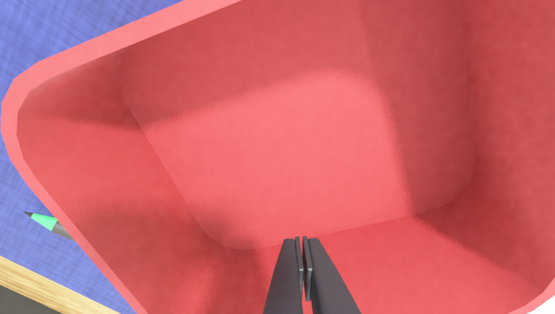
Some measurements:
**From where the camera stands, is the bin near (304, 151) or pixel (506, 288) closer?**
Pixel (506, 288)

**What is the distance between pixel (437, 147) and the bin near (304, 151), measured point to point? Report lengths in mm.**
About 70 mm

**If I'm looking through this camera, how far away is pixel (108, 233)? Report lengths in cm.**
About 14.3 cm

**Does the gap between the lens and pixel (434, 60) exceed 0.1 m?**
Yes

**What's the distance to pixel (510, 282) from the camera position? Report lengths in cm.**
About 14.4 cm

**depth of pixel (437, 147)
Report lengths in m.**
About 0.180 m

